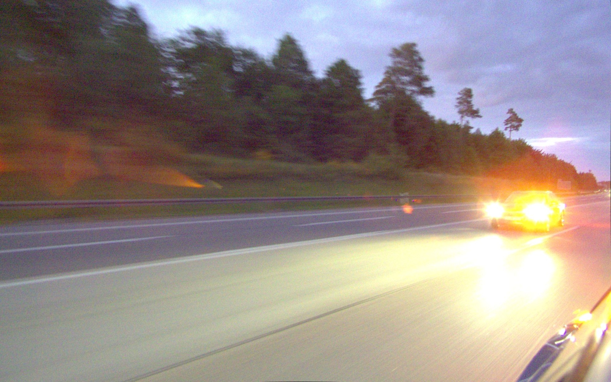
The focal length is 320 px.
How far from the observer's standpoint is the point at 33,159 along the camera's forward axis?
17.4 metres

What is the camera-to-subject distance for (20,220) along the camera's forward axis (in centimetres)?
1265

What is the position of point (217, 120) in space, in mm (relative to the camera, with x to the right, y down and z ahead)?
(-8439, -6468, 31748)

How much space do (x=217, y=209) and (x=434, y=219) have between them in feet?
37.9

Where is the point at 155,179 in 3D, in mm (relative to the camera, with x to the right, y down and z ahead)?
(-9485, -509, 20579)

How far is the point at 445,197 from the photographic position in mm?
36714

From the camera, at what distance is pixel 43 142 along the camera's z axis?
17852 mm

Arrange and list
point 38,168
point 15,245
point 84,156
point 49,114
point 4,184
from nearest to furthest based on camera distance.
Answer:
point 15,245 < point 4,184 < point 38,168 < point 84,156 < point 49,114

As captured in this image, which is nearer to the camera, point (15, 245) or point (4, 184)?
point (15, 245)

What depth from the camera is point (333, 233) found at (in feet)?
33.7

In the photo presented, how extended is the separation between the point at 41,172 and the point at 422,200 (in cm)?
2951

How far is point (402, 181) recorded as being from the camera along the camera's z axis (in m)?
38.8

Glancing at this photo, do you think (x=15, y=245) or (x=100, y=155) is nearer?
(x=15, y=245)

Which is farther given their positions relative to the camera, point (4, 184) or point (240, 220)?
point (4, 184)

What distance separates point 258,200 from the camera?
19.9 meters

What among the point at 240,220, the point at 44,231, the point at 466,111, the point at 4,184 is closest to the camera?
the point at 44,231

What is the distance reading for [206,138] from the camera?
3277cm

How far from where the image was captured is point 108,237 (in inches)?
369

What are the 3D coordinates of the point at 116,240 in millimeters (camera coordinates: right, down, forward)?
(-5139, 1431, 8789)

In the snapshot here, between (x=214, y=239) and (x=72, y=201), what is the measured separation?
938 cm

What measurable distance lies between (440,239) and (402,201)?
19.7m

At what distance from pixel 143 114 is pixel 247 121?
10.7m

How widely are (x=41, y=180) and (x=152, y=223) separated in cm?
877
